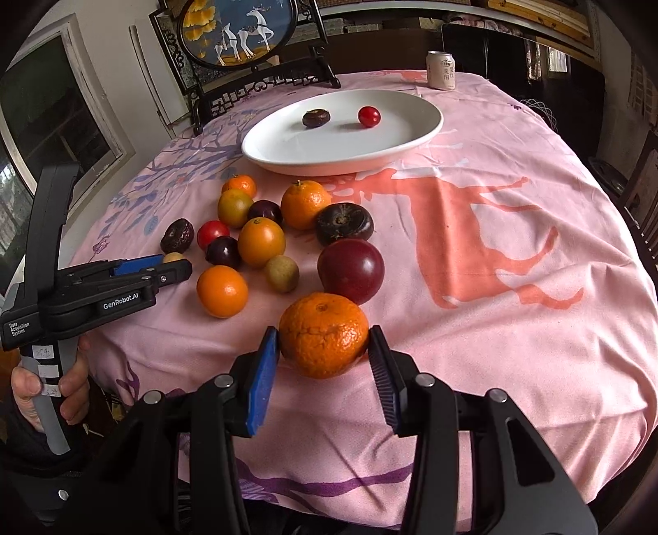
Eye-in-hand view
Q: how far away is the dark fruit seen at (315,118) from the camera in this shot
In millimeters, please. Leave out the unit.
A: 313
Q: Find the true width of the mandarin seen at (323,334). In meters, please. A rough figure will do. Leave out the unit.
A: 0.04
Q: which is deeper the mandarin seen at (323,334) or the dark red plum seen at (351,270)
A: dark red plum
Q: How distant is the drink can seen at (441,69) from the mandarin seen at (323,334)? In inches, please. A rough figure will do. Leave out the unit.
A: 22
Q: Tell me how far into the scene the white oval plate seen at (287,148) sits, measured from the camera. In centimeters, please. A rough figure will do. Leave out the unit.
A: 30
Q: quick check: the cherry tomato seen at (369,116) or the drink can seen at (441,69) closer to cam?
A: cherry tomato
